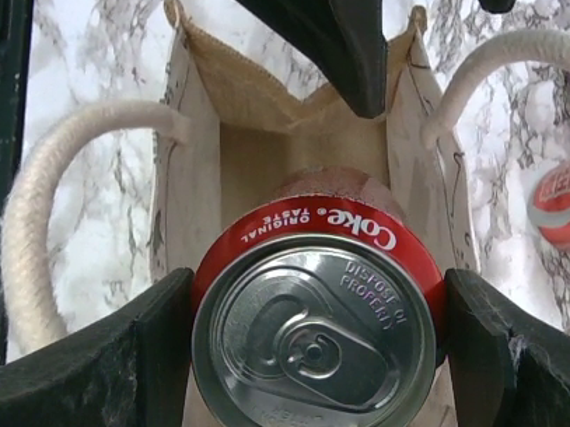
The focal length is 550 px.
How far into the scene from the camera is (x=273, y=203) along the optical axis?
0.425ft

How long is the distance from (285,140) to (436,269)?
10.60 inches

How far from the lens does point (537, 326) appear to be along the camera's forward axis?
0.096 m

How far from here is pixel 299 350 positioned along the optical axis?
120mm

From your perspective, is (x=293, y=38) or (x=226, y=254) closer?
(x=226, y=254)

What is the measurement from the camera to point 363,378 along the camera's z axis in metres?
0.119

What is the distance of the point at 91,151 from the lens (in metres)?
0.396

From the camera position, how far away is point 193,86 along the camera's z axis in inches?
10.72

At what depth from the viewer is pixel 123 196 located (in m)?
0.391

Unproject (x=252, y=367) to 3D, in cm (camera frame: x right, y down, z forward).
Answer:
(-0.7, 3.4, 12.2)

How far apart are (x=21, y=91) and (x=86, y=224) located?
0.106 meters

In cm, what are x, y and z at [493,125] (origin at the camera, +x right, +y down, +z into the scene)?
(14.9, -6.3, 38.1)

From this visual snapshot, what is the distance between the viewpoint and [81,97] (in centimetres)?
40.2

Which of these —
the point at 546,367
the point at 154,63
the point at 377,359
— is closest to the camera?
the point at 546,367

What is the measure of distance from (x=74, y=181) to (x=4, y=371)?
0.327 m

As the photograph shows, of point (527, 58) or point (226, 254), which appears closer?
point (226, 254)

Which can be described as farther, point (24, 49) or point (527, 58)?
point (24, 49)

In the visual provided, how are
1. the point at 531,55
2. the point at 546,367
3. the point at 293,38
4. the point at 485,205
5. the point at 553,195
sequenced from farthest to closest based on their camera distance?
the point at 485,205 → the point at 553,195 → the point at 293,38 → the point at 531,55 → the point at 546,367

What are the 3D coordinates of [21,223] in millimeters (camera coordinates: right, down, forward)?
(-64, 2, 142)

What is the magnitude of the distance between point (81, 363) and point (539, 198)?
33.2 cm

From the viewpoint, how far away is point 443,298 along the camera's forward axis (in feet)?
0.417
